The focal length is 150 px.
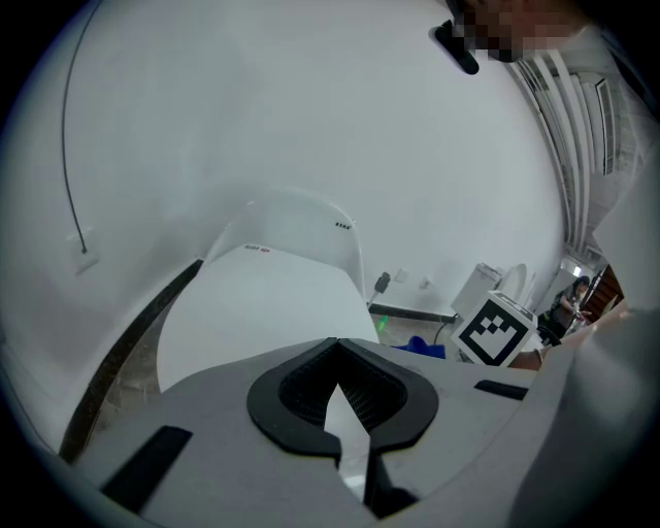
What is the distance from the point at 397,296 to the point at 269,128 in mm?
1265

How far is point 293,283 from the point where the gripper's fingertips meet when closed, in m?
0.25

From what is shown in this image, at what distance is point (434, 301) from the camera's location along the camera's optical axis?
1.17 meters

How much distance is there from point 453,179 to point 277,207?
1016 millimetres

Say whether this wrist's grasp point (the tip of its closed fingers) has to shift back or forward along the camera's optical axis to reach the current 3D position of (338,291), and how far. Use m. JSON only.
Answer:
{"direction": "forward", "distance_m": 0.271}

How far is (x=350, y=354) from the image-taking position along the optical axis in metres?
0.09

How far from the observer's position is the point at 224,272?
0.29 metres

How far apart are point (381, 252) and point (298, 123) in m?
0.80

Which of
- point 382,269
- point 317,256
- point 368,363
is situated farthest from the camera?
point 382,269

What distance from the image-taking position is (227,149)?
55.8 cm

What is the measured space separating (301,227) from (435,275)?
106.9 cm

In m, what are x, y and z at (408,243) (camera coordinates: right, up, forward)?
(0.472, 0.119, 0.900)

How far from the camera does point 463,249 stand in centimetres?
98.1

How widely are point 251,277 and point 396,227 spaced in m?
0.80

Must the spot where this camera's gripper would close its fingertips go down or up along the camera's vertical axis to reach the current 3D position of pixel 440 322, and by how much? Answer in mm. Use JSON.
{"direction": "down", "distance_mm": 532}

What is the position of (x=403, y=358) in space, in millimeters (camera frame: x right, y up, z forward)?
(41, -55, 77)

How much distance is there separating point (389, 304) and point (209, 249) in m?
1.24

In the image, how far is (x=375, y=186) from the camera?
730mm

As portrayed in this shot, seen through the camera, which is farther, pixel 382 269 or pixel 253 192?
pixel 382 269

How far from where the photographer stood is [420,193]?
0.77 meters

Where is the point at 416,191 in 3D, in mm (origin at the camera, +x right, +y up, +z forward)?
(466, 400, 761)

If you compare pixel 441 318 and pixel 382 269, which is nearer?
pixel 382 269

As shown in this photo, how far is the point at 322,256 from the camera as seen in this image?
0.49 metres

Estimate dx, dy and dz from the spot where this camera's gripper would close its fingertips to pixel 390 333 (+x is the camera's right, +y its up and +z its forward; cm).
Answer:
(40.1, -44.5, 89.7)

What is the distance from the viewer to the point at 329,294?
0.36m

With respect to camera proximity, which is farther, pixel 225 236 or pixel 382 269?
pixel 382 269

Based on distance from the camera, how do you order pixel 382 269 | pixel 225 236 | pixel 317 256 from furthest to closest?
pixel 382 269
pixel 317 256
pixel 225 236
